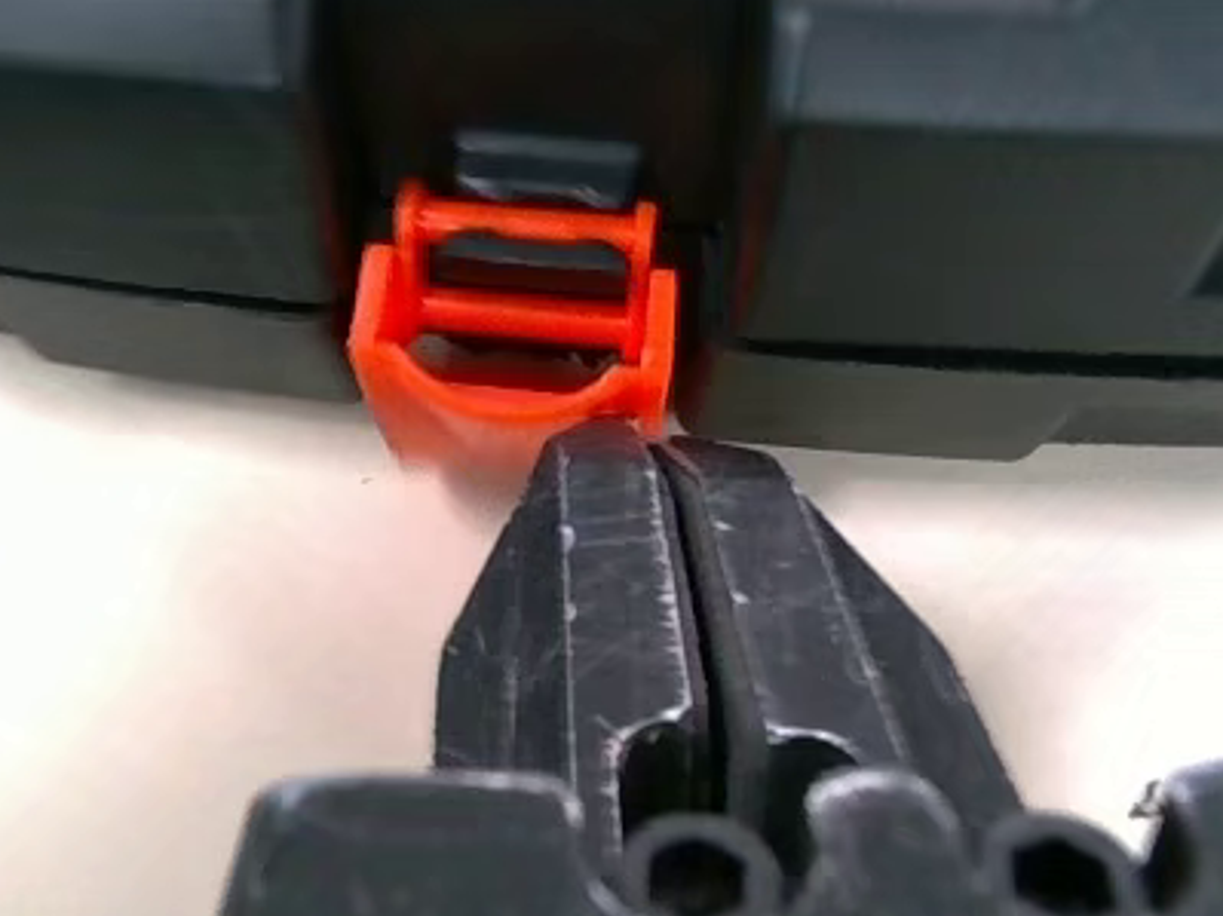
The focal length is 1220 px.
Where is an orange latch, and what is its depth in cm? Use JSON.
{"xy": [485, 421], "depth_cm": 9.9}
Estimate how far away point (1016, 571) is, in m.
0.120
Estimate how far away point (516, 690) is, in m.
0.064
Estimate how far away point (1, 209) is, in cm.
10.6
